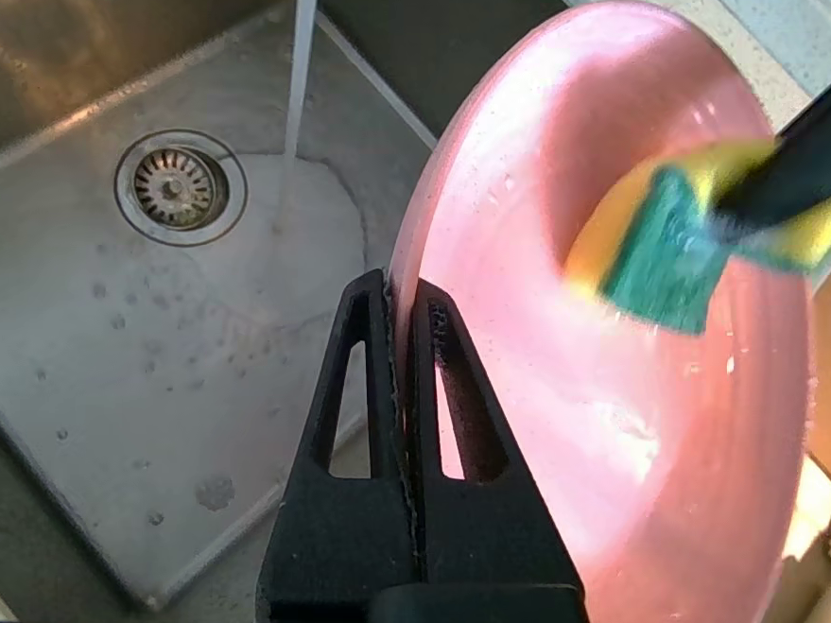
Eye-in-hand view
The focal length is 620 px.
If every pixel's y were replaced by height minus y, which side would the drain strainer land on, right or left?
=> left
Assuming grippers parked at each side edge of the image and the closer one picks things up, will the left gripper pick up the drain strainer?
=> yes
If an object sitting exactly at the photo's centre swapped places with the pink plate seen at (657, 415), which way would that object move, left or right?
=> right
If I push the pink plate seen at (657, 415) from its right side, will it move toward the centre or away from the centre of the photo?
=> toward the centre
